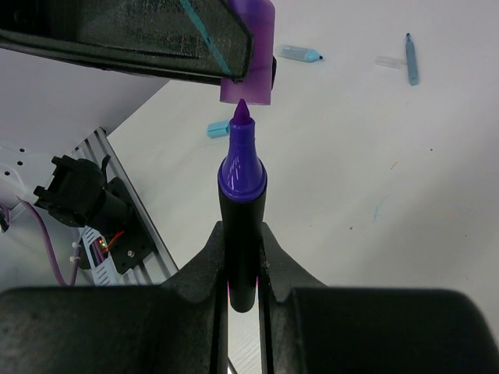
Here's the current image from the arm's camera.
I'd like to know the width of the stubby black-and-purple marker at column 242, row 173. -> Something like 1.5 cm.
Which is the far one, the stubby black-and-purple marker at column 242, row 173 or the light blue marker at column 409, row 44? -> The light blue marker is deeper.
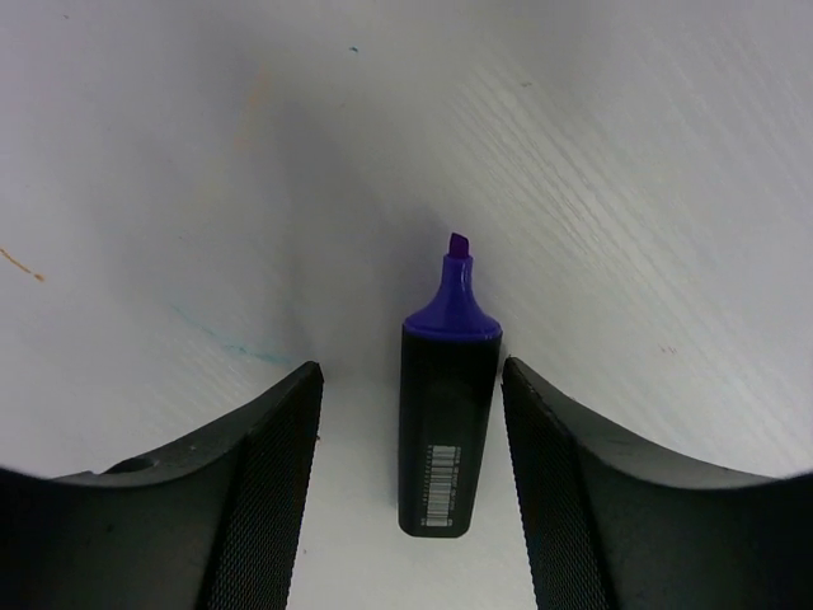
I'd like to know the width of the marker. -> Something like 2.6 cm.
